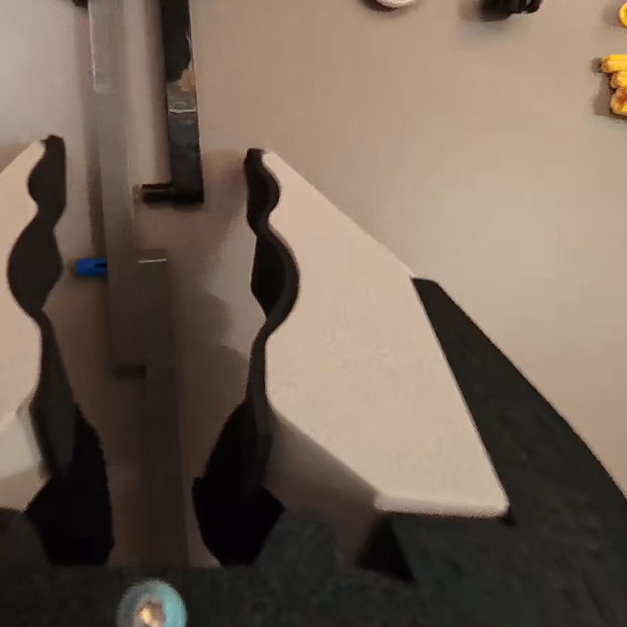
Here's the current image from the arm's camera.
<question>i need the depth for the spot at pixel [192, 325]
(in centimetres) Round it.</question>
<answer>roughly 16 centimetres</answer>
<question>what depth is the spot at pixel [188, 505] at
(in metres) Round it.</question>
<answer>roughly 0.16 metres</answer>
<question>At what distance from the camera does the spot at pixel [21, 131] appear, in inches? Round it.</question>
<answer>roughly 5 inches</answer>
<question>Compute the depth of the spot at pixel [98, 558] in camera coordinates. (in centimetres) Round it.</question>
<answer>roughly 16 centimetres</answer>
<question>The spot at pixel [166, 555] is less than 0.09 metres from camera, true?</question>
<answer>no</answer>
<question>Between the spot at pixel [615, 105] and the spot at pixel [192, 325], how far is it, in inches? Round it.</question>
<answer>roughly 5 inches</answer>
